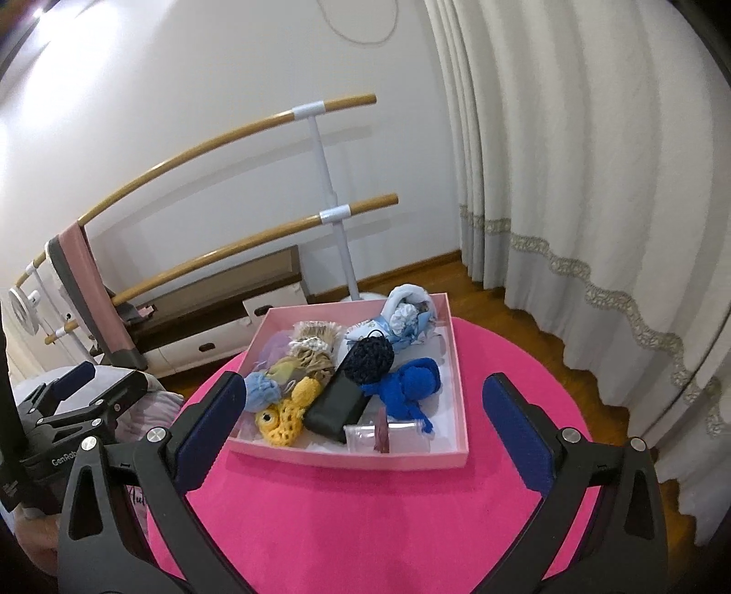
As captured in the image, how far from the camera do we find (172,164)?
2.852 ft

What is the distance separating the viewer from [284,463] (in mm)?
267

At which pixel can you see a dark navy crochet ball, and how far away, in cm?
[369, 358], 29.8 cm

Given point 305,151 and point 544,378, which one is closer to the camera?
point 544,378

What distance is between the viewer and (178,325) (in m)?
1.204

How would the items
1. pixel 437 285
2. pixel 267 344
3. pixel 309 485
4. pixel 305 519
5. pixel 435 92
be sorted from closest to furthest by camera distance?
pixel 305 519 → pixel 309 485 → pixel 267 344 → pixel 435 92 → pixel 437 285

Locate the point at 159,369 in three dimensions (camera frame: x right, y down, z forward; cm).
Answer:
(-112.0, 41.0, 123.0)

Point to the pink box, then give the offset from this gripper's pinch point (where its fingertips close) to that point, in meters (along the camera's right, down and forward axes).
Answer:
[352,458], offset (-0.010, 0.112, 0.099)

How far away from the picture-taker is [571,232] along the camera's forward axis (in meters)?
0.794

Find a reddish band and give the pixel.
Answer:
(386, 435)

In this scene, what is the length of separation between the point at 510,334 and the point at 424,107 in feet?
4.112

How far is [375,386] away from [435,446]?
0.093 meters

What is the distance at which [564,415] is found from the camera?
0.233 metres

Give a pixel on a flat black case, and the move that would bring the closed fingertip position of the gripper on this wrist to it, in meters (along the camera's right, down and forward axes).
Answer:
(335, 404), offset (-0.030, 0.084, 0.166)

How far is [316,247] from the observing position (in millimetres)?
1511

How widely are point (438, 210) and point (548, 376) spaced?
1508 mm

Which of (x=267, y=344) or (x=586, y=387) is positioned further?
(x=586, y=387)

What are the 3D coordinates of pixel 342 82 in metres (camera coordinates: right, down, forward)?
(-0.092, -1.028, 1.075)

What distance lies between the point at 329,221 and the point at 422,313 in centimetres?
87.1

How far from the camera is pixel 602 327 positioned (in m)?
0.731

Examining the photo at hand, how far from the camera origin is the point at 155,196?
1.092 metres
